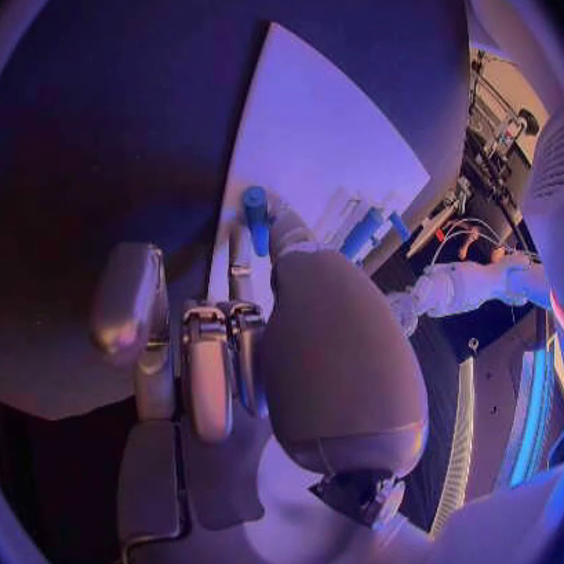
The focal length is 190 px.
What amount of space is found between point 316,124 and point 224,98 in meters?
0.061

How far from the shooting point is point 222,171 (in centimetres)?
9.6

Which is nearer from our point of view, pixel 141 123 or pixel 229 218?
pixel 141 123

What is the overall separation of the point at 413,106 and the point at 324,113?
12.0cm

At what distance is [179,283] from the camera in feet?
0.468

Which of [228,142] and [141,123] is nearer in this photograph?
[141,123]

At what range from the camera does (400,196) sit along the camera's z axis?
0.261 m

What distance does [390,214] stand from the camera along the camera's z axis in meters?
0.275

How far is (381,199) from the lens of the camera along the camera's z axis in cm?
22.6

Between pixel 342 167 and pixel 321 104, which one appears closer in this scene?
pixel 321 104

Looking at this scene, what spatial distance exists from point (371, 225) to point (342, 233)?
0.034m

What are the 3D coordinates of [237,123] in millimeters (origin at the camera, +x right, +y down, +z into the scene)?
(-22, -65, 80)

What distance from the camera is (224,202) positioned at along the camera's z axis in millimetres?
108

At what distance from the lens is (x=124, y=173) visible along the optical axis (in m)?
0.063

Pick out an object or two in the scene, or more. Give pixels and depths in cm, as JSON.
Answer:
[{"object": "board", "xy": [323, 116], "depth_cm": 9.9}]

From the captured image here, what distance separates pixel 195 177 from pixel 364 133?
13.2cm

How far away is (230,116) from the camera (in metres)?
0.076

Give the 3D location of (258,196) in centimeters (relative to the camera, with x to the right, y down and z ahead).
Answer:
(-1.4, -4.3, 11.1)
